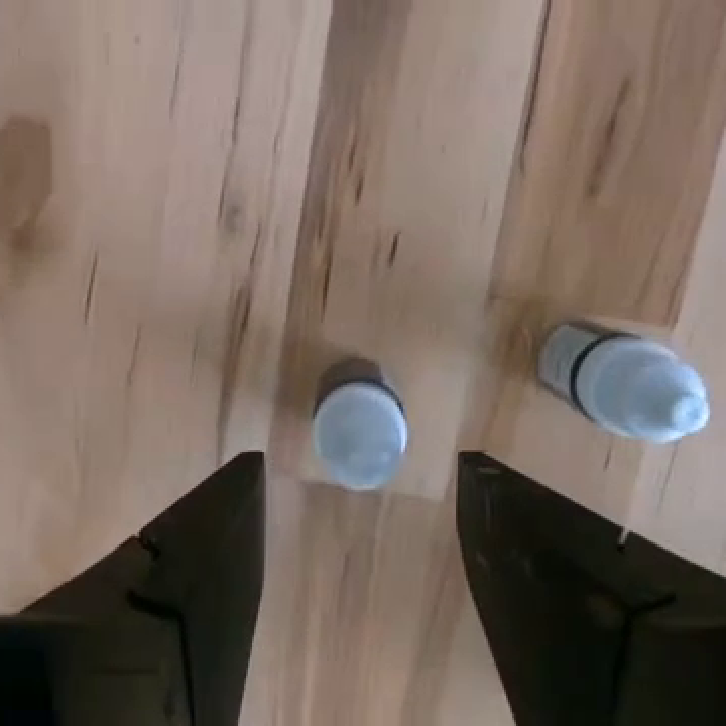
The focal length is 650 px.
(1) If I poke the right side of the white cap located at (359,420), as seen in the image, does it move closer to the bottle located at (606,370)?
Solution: No.
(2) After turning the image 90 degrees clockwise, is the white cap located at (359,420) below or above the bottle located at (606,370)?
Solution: Above.
